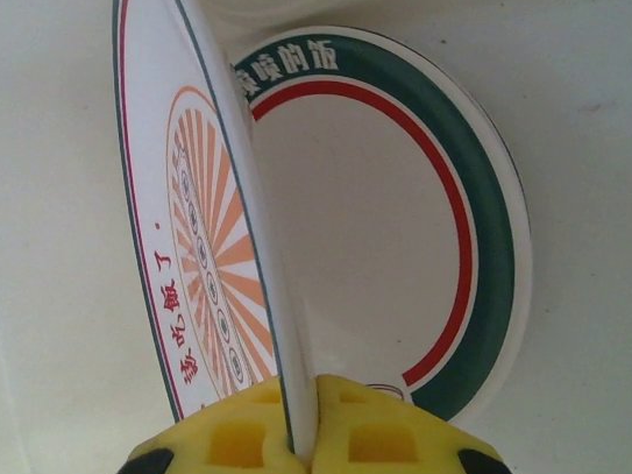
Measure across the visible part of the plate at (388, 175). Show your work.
Physical size ~ 15.0 cm
Edges: (347, 28), (457, 418)
Apparent size = sqrt((457 - 347)**2 + (418 - 28)**2) = 405 px
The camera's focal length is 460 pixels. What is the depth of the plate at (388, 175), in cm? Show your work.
Depth = focal length * physical size / apparent size = 460 * 15.0 / 405 = 17.0 cm
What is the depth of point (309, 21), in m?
0.178
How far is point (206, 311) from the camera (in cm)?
16.6
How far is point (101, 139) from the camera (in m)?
0.221
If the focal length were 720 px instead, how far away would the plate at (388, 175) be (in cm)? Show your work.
Depth = focal length * physical size / apparent size = 720 * 15.0 / 405 = 26.7 cm
